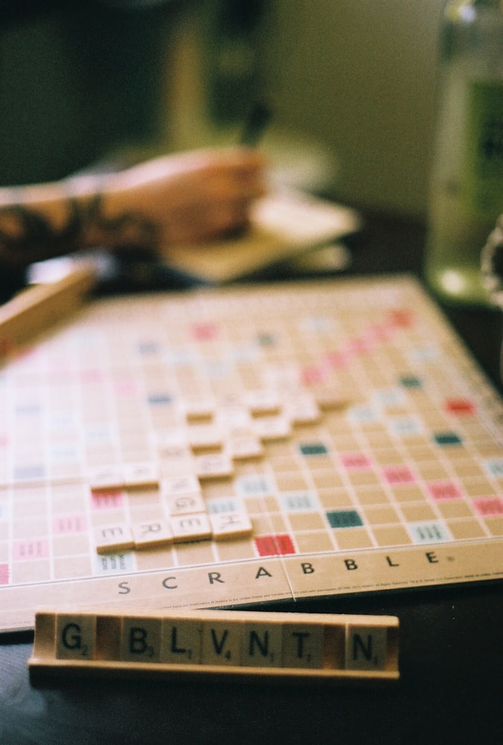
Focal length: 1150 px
* **true width of the letter tile located at (75, 637) (cm):** 2
* **the letter tile located at (75, 637) / the blurred notebook located at (272, 239) distance (cm):** 45
